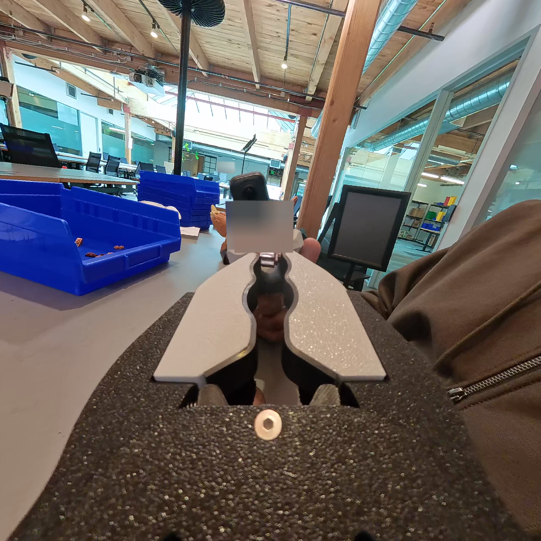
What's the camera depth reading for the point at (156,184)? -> 98.5 centimeters
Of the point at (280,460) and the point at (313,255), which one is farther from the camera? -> The point at (313,255)
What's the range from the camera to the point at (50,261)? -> 28.2 centimeters
